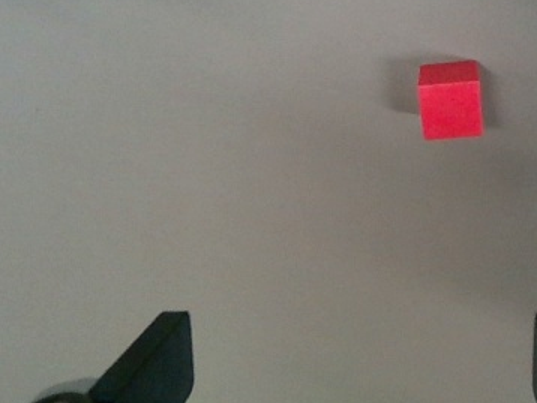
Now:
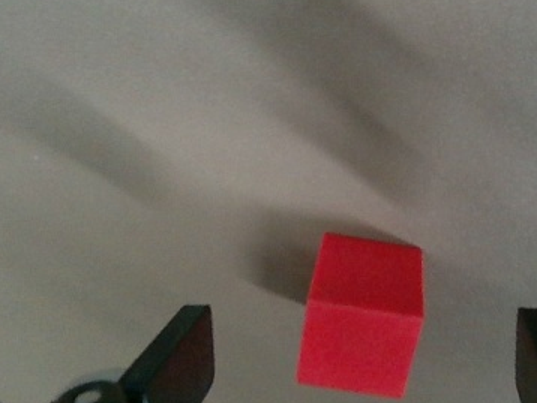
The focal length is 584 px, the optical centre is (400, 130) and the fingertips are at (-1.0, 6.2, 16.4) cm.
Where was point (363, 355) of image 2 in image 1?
[454, 114]
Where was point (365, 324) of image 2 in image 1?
[450, 94]
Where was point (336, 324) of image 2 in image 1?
[435, 98]
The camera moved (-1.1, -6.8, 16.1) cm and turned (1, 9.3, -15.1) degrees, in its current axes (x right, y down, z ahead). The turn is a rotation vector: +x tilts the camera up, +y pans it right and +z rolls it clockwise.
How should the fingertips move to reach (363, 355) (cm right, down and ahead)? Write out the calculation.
In image 1: (454, 114)
Lens distortion: small
Corrected for the turn = (454, 114) rotated by (-1, -9.3, 15.1) degrees = (361, 126)
Parallax in y = 126 - 355 = -229 px
Pixels from centre = 126 - 130 = -4 px
Depth = (focal length · move down - pixels from centre · move ahead) / parallax = (584 · (-6.8) - (-4) · 16.1) / (-229) = (-3971.2 - (-64.4)) / (-229) = -3906.8 / (-229) = 17.1 cm
Right of the camera = (x - centre x) · depth / focal length = (363 - 400) · 17.1 / 584 = -1.1 cm
Down from the camera = (y - centre y) · depth / focal length = (355 - 130) · 17.1 / 584 = 6.6 cm
Offset = (right, down, depth) - fingertips = (-1.1, 6.6, 17.1) - (-1.0, 6.2, 16.4) = (-0.1, 0.4, 0.7) cm
Between the fingers? maybe
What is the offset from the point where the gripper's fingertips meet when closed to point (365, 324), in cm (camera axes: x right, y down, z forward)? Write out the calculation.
In image 1: (450, 94)
Lens distortion: small
Corrected for the turn = (450, 94) rotated by (-1, -9.3, 15.1) degrees = (362, 106)
Parallax in y = 106 - 324 = -218 px
Pixels from centre = 106 - 130 = -24 px
Depth = (focal length · move down - pixels from centre · move ahead) / parallax = (584 · (-6.8) - (-24) · 16.1) / (-218) = (-3971.2 - (-386.4)) / (-218) = -3584.8 / (-218) = 16.4 cm
Right of the camera = (x - centre x) · depth / focal length = (365 - 400) · 16.4 / 584 = -1.0 cm
Down from the camera = (y - centre y) · depth / focal length = (324 - 130) · 16.4 / 584 = 5.4 cm
Offset = (right, down, depth) - fingertips = (-1.0, 5.4, 16.4) - (-1.0, 6.2, 16.4) = (0.0, -0.8, 0.0) cm
Between the fingers? yes
